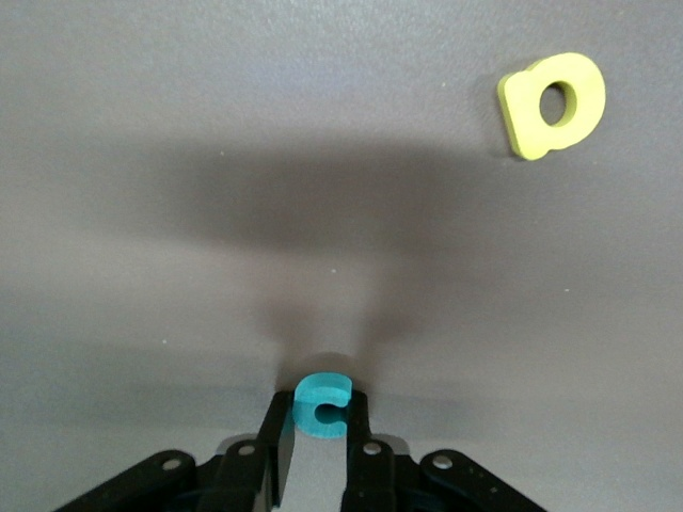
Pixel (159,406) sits 157 mm from the camera.
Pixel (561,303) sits 139 mm from the camera.
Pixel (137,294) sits 139 mm from the camera.
